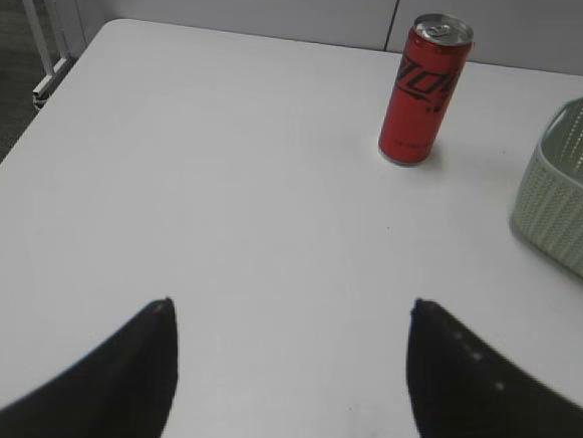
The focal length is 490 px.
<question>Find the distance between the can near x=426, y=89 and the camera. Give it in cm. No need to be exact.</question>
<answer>about 46 cm</answer>
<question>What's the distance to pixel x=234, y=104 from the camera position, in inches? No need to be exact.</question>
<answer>about 23 in</answer>
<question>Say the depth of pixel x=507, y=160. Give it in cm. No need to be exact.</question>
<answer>about 54 cm</answer>
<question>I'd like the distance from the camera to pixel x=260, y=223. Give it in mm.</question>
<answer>about 458 mm</answer>
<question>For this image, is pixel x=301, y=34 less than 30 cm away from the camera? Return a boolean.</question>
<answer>false</answer>
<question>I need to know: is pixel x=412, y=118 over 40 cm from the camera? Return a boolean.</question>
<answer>true</answer>
